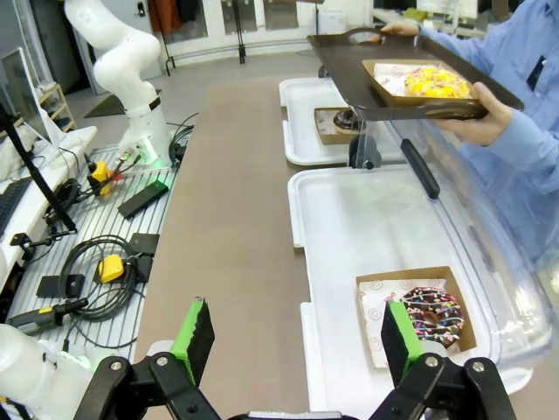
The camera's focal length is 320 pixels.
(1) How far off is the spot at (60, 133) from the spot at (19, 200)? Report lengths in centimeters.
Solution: About 31.6 centimeters
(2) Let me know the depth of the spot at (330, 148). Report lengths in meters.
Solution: About 0.686 meters
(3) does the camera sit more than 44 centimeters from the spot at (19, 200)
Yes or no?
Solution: Yes
